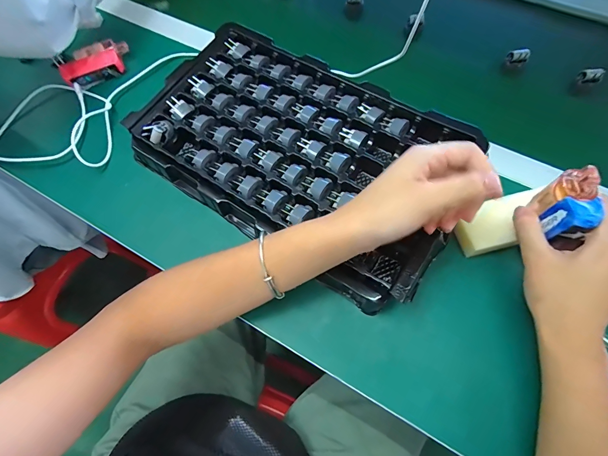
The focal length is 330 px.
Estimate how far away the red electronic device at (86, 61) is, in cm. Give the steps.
Opposite edges: (59, 73), (129, 49)
Actual size ≈ 10.7 cm
Size in pixels = √((129 − 59)² + (73 − 49)²) = 74 px
Depth = focal length × actual size / size in pixels = 330 × 10.7 / 74 = 47.7 cm
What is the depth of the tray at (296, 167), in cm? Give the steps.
Opposite edges: (176, 69), (445, 246)
Actual size ≈ 37.1 cm
Size in pixels = √((445 − 176)² + (246 − 69)²) = 322 px
Depth = focal length × actual size / size in pixels = 330 × 37.1 / 322 = 38.0 cm
